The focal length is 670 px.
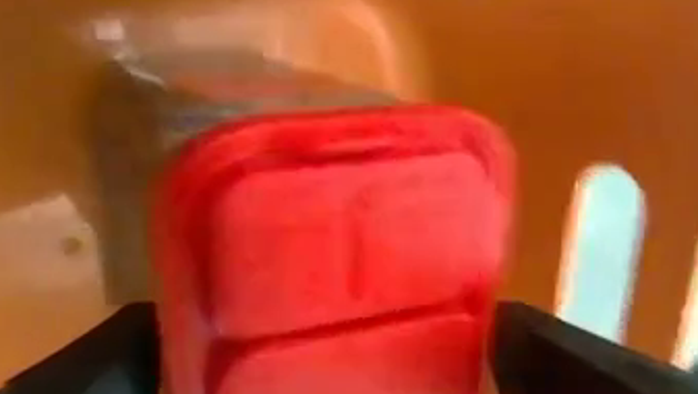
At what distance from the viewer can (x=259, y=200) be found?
8.1 centimetres

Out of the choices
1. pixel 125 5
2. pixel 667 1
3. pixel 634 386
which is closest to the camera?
pixel 634 386

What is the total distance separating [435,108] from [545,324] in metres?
0.034

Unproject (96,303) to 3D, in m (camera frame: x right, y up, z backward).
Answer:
(-0.062, -0.026, -0.160)

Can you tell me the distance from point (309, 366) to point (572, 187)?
0.079m

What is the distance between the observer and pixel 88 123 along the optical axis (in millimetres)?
147

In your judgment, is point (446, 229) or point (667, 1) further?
point (667, 1)

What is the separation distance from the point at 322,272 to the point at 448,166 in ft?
0.073

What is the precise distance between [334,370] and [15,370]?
0.333 feet

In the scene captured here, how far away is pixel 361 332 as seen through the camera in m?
0.093

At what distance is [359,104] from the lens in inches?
3.80

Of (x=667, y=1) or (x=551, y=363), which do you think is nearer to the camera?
(x=551, y=363)

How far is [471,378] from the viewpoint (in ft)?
0.344

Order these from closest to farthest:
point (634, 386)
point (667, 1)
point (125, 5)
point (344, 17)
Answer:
point (634, 386)
point (667, 1)
point (125, 5)
point (344, 17)

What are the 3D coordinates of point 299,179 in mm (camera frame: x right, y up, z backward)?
(-6, 2, -83)

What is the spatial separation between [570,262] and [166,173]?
9.9 cm

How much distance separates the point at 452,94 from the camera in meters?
0.169

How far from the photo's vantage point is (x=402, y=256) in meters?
0.093

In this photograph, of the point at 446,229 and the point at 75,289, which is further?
the point at 75,289

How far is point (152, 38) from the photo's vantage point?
0.149m

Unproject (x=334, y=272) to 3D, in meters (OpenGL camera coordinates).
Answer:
(-0.002, -0.010, -0.088)

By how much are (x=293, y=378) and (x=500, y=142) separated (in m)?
0.043

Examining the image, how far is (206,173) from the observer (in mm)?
79
